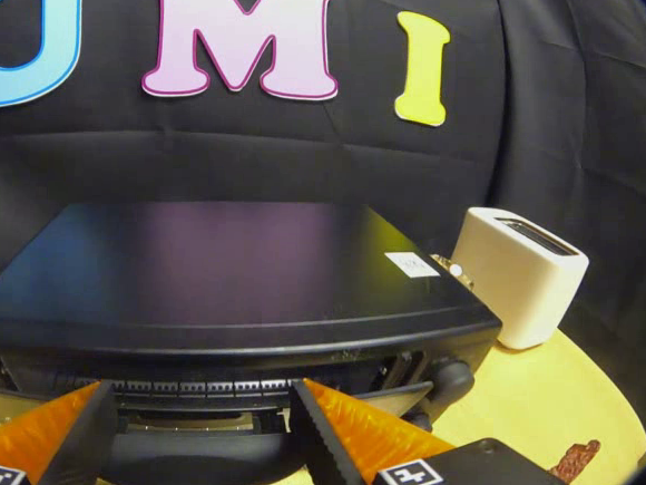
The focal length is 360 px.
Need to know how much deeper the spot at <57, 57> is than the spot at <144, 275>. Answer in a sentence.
The difference in camera distance, the spot at <57, 57> minus the spot at <144, 275>, is 21 cm.
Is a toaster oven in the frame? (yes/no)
yes
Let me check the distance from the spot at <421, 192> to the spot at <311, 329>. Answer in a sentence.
The straight-line distance between the spot at <421, 192> and the spot at <311, 329> is 71 cm.
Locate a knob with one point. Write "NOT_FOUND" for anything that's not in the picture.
<449, 379>
